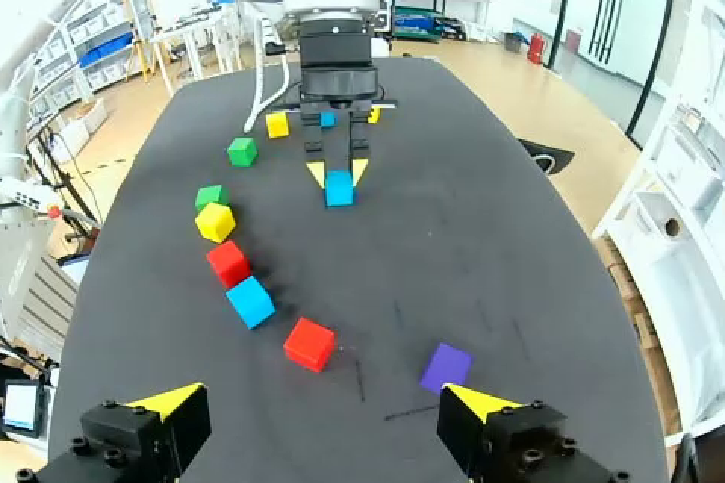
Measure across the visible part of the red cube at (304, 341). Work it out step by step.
True size ~ 3.5 cm
Edges: (290, 335), (330, 354)
Apparent size = sqrt((330 - 290)**2 + (354 - 335)**2) = 44 px
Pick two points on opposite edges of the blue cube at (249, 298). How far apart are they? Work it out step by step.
True size ~ 4.0 cm
Edges: (239, 283), (264, 320)
Apparent size = sqrt((264 - 239)**2 + (320 - 283)**2) = 45 px
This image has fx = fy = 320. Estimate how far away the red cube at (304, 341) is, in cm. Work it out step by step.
Depth = focal length * true size / apparent size = 320 * 3.5 / 44 = 25.5 cm
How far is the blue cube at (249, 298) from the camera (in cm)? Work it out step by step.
Depth = focal length * true size / apparent size = 320 * 4.0 / 45 = 28.4 cm
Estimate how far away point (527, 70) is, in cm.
266.2
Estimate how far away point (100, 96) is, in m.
3.014
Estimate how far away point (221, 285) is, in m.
0.315
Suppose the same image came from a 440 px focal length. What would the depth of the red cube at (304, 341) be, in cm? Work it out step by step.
Depth = focal length * true size / apparent size = 440 * 3.5 / 44 = 35.0 cm
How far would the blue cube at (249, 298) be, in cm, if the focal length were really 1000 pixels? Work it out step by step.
Depth = focal length * true size / apparent size = 1000 * 4.0 / 45 = 88.9 cm
